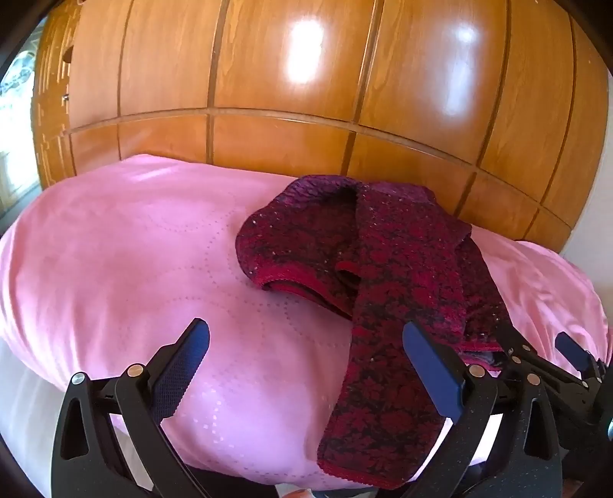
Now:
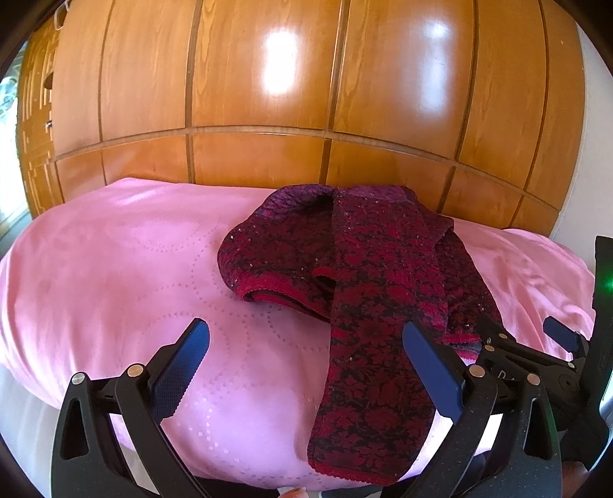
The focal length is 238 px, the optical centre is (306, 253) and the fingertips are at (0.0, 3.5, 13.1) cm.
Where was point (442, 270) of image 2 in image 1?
[460, 275]
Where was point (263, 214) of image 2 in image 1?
[284, 201]
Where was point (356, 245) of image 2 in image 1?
[382, 242]
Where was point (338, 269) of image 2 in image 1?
[363, 265]
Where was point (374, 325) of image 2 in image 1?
[396, 325]
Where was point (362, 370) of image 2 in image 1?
[381, 371]
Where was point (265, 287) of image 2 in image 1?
[288, 278]
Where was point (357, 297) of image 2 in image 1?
[382, 296]
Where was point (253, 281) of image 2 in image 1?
[275, 270]
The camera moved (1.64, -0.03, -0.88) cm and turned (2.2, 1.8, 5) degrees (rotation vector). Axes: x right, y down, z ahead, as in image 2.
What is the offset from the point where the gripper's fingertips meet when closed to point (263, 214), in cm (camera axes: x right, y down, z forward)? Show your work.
Same point in image 1: (284, 201)
Lens distortion: small
Corrected for the turn = (284, 201) rotated by (-2.2, -1.8, -5) degrees = (273, 213)
Disparity in x = 273 - 263 = 10 px
Pixels from centre = 273 - 306 = -33 px
Depth = (focal length · move right - pixels from centre · move ahead) / disparity = (238 · 1.64 - (-33) · (-0.88)) / 10 = (390.32 - 29.04) / 10 = 361.28 / 10 = 36.1 cm
Right of the camera ≈ -6.7 cm
Down from the camera ≈ -6.1 cm
From the fingertips = (right, down, depth) - fingertips = (-6.7, -6.1, 36.1) - (0.0, 3.5, 13.1) = (-6.7, -9.6, 23.0) cm
Between the fingers? no
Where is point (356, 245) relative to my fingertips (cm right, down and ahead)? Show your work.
Same point in image 1: (382, 242)
Lens distortion: too large to triangulate
Depth ≈ 24.9 cm
Right of the camera = (x - centre x) · depth / focal length = (356 - 306) · 24.9 / 238 = 5.2 cm
Down from the camera = (y - centre y) · depth / focal length = (245 - 253) · 24.9 / 238 = -0.8 cm
From the fingertips = (right, down, depth) - fingertips = (5.2, -0.8, 24.9) - (0.0, 3.5, 13.1) = (5.2, -4.3, 11.8) cm
Between the fingers? no
